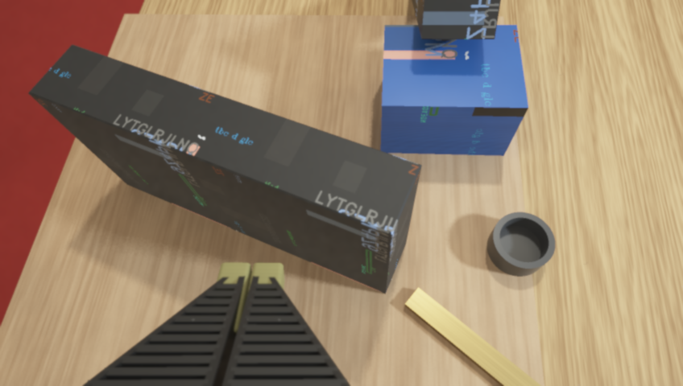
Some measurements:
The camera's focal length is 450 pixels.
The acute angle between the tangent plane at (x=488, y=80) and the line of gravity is 90°.
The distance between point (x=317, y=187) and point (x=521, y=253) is 6 inches.
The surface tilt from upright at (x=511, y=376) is 90°.
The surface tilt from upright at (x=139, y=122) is 90°.
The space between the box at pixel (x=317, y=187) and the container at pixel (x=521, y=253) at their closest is 2 inches.
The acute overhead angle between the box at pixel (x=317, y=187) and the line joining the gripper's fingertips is 24°.
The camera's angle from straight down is 26°.
